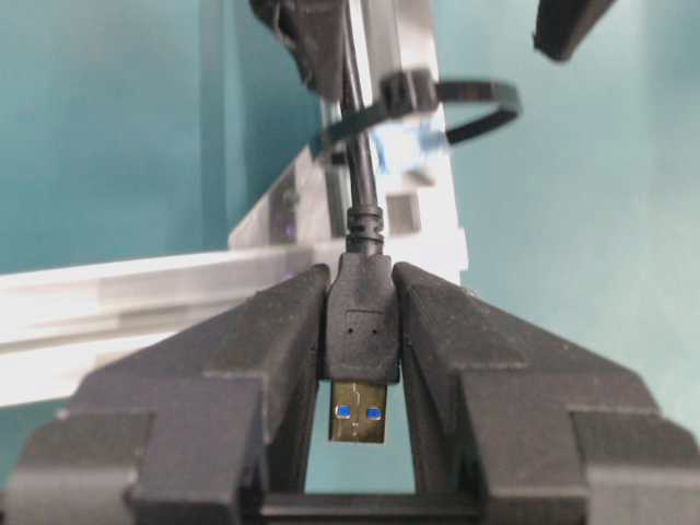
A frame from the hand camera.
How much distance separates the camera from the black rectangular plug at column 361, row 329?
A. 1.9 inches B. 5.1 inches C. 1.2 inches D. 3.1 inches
B

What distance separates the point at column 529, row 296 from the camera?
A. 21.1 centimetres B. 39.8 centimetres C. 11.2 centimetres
A

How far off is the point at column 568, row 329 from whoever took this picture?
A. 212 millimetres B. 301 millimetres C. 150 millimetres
A

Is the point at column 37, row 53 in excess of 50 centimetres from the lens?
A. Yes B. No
B

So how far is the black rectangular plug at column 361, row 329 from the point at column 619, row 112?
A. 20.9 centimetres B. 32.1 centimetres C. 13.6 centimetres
C

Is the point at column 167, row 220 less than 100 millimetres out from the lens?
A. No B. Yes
A

